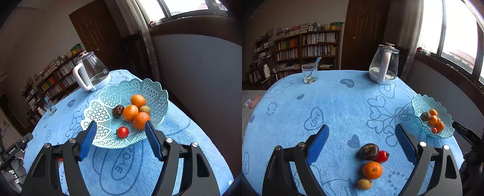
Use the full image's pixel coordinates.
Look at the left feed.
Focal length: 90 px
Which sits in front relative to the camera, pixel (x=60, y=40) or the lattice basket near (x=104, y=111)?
That would be the lattice basket near (x=104, y=111).
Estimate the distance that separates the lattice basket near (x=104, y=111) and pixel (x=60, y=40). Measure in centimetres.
Close to 220.1 cm.
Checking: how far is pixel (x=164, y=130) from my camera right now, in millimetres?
168 mm.
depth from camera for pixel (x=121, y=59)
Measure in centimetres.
It's about 188.7 cm away.
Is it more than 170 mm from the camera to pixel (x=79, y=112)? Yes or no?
yes
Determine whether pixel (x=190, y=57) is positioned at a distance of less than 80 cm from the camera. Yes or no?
yes
